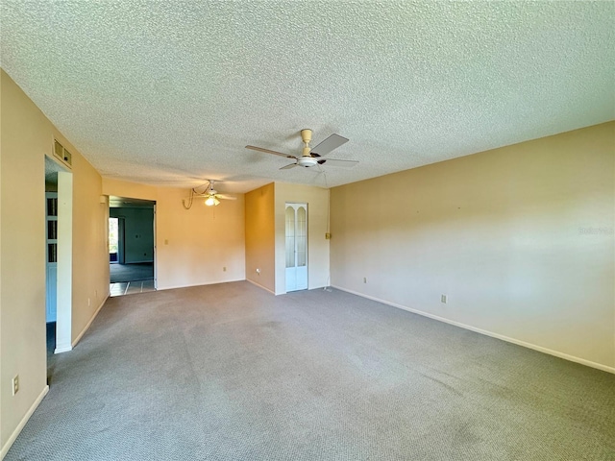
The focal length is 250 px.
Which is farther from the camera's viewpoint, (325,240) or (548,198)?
(325,240)

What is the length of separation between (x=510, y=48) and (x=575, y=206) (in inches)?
91.2

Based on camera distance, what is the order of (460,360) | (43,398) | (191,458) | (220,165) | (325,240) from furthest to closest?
(325,240) > (220,165) > (460,360) > (43,398) > (191,458)

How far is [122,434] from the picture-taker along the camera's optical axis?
176 cm

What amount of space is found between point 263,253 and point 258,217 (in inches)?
36.8

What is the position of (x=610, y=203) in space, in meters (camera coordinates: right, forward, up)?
(3.14, 2.56, 0.28)

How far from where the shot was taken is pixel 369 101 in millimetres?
2100

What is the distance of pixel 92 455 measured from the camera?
5.20 feet

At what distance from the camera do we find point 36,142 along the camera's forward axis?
2107mm

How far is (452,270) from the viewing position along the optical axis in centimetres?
387

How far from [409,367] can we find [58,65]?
3882mm

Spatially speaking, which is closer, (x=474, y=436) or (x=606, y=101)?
(x=474, y=436)

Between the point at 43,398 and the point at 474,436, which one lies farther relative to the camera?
the point at 43,398

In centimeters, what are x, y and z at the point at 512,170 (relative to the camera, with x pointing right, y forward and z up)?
(268, 323, 78)

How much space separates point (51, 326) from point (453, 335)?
5.90 metres

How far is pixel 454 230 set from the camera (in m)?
3.84

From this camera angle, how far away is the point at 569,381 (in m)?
2.39

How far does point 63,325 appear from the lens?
9.87ft

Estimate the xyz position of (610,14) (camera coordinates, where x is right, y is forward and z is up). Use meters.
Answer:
(1.57, 1.28, 1.11)

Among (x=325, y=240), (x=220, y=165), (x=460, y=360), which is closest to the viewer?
(x=460, y=360)

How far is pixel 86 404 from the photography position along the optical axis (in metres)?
2.06

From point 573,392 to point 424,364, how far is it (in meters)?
1.22

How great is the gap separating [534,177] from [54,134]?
541 centimetres
